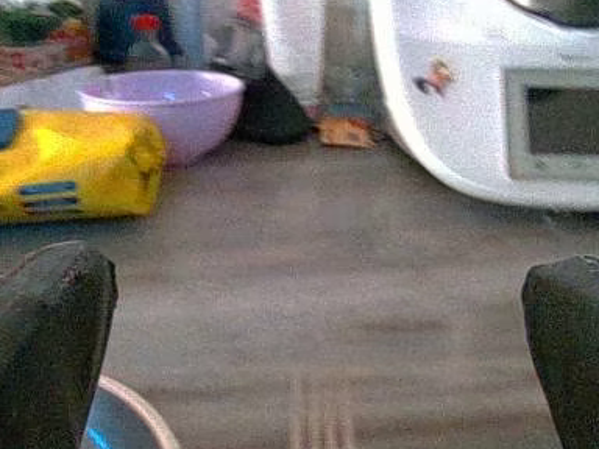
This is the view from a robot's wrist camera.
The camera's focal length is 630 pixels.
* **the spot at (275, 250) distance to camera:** 37.3 cm.
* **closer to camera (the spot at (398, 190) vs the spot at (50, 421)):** The spot at (50, 421).
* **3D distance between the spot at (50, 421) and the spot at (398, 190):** 40.9 cm.
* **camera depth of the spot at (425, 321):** 30.4 cm.
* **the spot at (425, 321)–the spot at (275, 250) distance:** 10.6 cm.
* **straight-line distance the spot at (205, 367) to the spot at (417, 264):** 14.5 cm.
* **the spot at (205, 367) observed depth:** 26.8 cm.
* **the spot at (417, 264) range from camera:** 35.9 cm.
